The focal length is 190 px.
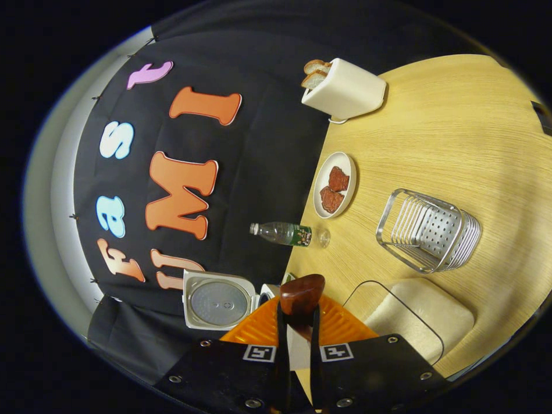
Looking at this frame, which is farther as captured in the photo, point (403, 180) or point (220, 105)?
point (220, 105)

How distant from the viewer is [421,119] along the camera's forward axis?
0.23 metres

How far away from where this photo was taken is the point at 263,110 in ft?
2.16

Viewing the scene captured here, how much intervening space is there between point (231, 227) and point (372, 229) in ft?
1.92

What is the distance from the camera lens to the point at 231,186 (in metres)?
0.73

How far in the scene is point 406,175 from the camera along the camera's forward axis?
0.27 meters

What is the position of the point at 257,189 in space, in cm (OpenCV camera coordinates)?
(-7.6, -7.9, 75.1)

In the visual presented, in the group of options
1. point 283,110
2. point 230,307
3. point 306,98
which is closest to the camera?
point 306,98

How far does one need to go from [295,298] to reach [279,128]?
28.67 inches

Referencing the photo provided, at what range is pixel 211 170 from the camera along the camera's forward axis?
69.5cm

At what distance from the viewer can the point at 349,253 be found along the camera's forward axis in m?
0.41

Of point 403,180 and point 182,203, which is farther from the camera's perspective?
point 182,203

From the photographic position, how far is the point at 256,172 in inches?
28.73

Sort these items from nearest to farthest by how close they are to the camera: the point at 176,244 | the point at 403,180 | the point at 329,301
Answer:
1. the point at 329,301
2. the point at 403,180
3. the point at 176,244

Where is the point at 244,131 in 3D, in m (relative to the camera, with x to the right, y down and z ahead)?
(-0.130, -0.338, 0.673)

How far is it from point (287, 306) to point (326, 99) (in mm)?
477

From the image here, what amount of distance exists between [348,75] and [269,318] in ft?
1.51

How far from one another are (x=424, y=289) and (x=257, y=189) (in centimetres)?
67.6

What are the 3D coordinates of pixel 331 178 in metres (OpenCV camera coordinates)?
(0.167, -0.099, 0.544)

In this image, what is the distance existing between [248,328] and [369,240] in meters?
0.34

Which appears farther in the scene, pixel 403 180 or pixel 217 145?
pixel 217 145

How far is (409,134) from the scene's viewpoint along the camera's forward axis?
0.26 m

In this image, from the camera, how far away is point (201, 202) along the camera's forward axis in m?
0.72
